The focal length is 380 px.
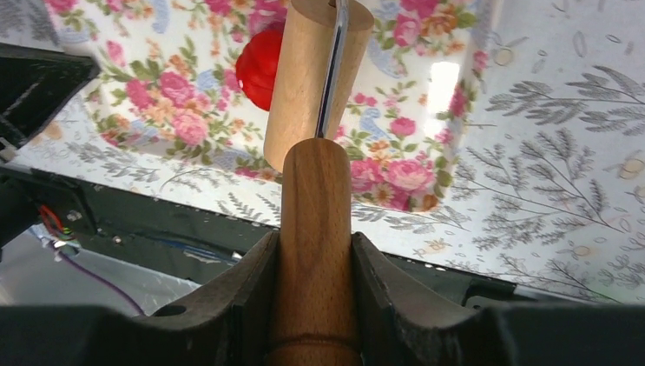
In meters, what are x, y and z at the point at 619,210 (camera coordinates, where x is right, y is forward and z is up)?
(0.184, 0.233, -0.017)

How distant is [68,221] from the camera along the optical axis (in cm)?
44.7

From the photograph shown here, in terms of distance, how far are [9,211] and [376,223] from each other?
412 millimetres

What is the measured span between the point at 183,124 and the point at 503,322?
308 mm

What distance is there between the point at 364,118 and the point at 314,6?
0.322 feet

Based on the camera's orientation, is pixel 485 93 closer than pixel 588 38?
No

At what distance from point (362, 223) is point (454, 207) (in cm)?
7.3

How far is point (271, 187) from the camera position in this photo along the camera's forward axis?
317 mm

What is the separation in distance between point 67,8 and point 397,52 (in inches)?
9.72

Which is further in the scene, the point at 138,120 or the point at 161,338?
the point at 138,120

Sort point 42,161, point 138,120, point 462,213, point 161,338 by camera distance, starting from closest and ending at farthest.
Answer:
1. point 161,338
2. point 462,213
3. point 138,120
4. point 42,161

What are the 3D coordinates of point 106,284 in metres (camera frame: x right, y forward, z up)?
(-0.300, 0.507, -0.141)

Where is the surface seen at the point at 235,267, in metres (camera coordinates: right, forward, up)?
(-0.024, 0.104, -0.023)

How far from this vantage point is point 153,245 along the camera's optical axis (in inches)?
16.53

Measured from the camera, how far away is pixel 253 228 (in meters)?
0.35

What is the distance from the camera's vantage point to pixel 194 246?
0.40 meters

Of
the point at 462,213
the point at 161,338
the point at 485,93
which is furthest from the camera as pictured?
the point at 462,213

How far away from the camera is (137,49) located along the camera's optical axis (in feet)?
0.91

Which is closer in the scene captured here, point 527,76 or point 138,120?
point 527,76

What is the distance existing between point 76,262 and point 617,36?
0.62m

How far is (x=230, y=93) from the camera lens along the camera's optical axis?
0.27m

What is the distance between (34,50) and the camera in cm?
26.0

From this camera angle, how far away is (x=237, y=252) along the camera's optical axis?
383 mm
